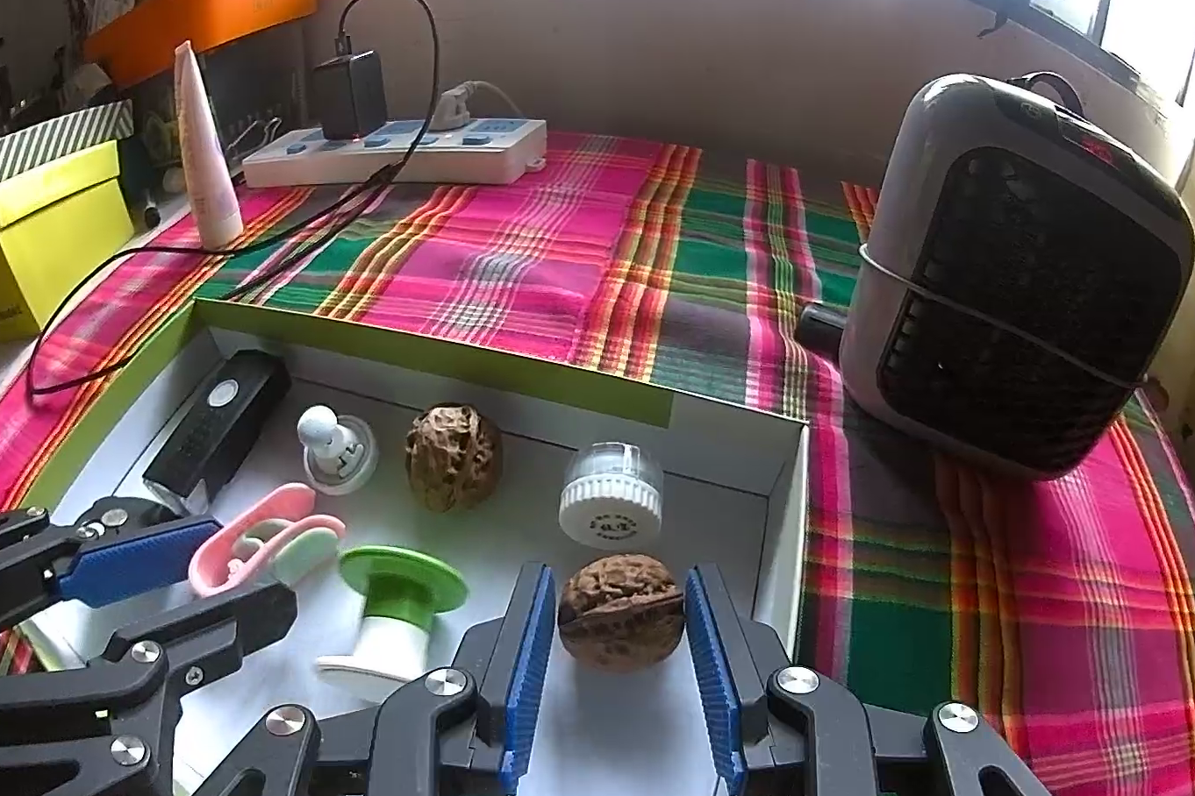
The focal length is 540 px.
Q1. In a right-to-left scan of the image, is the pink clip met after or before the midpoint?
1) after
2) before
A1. 1

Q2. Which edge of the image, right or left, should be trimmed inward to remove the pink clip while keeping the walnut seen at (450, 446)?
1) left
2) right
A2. 1

